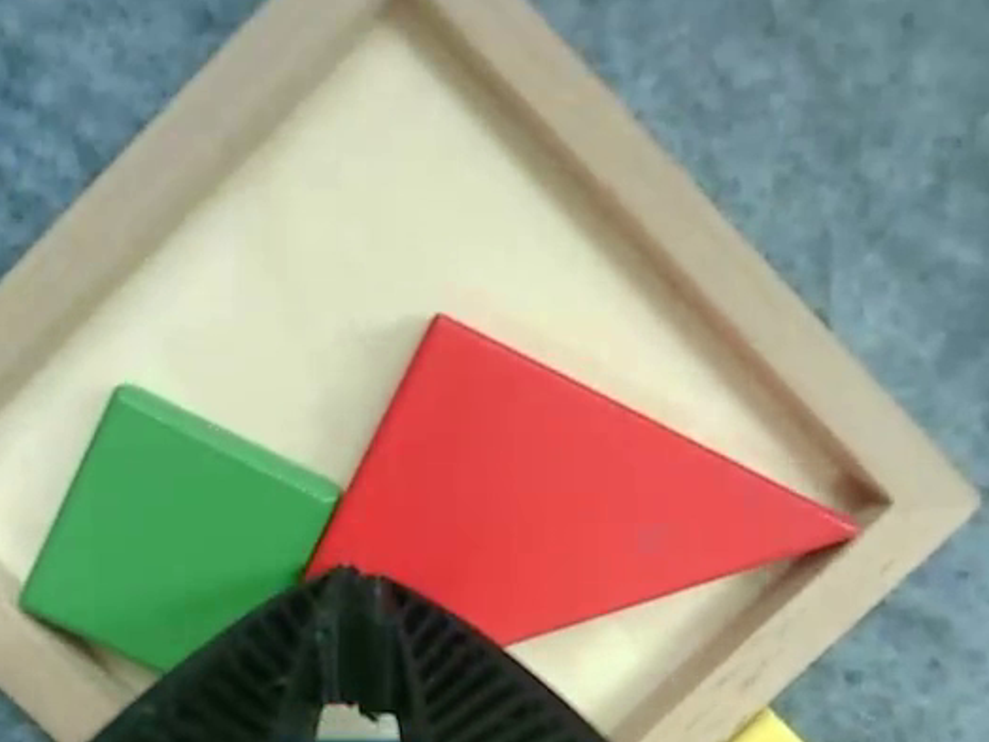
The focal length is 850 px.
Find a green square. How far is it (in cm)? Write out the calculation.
Location: (180, 556)
Endpoints: (126, 656), (231, 432)
Size in the image = √((231 − 126)² + (656 − 432)²) = 247 px
Actual size ≈ 3.6 cm
Distance from the camera = focal length × actual size ÷ size in the image = 850 × 3.6 ÷ 247 = 12.4 cm
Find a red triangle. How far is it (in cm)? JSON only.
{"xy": [548, 499], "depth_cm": 12.2}
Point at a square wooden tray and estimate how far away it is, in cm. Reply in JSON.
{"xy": [134, 227], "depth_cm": 11.9}
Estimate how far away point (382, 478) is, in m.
0.12
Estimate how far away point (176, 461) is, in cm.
12.1
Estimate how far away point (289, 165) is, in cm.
12.3
